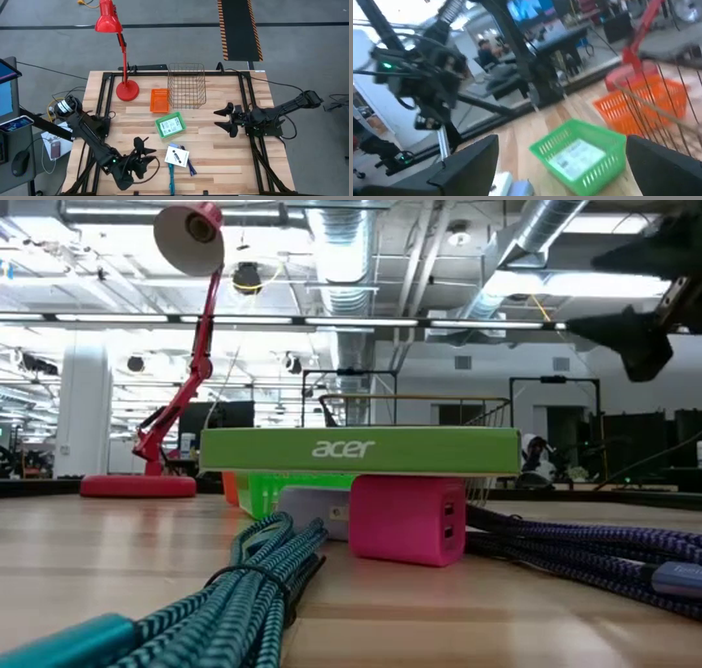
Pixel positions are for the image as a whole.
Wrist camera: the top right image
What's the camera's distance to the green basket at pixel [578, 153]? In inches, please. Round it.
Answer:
Maybe 15 inches.
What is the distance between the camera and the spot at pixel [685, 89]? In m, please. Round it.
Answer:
Maybe 0.35 meters.
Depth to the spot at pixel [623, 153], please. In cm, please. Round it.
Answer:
Depth: 31 centimeters.
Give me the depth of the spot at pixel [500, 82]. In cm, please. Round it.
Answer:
I'd say 111 centimeters.
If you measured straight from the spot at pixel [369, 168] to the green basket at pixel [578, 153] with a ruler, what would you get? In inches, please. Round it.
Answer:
That's roughly 180 inches.
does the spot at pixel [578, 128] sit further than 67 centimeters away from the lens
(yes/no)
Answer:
no
